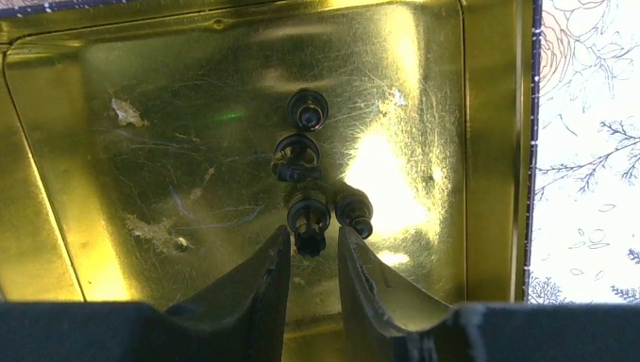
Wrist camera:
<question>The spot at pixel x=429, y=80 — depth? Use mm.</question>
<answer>Roughly 155 mm from the viewpoint.</answer>
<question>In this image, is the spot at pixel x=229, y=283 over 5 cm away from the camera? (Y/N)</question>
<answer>Y</answer>
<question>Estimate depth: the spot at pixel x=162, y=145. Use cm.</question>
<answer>Approximately 15.7 cm.</answer>
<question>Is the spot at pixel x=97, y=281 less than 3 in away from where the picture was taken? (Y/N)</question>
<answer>N</answer>
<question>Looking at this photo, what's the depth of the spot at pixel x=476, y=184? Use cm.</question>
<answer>Maybe 16.1 cm.</answer>
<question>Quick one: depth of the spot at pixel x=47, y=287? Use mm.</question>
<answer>153 mm from the camera.</answer>
